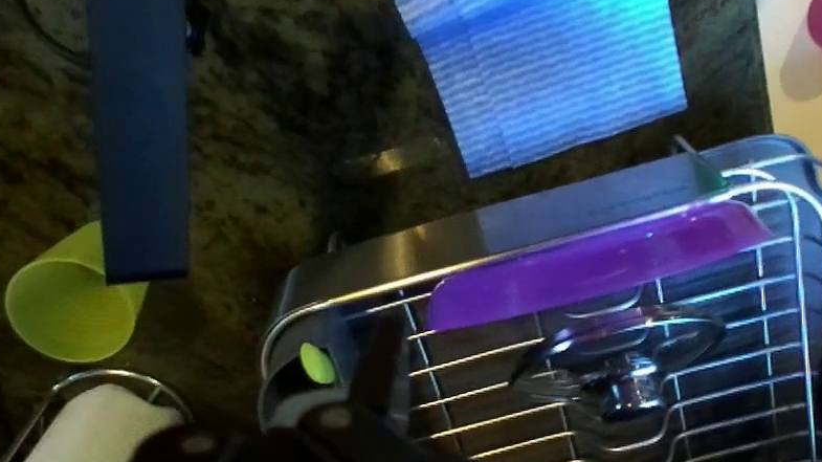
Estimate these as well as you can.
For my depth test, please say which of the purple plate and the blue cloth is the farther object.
The blue cloth.
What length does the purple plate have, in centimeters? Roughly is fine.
Approximately 16 cm.
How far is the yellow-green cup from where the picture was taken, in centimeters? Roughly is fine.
Approximately 50 cm.
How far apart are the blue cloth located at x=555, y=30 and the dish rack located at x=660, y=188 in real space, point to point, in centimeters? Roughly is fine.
Approximately 13 cm.
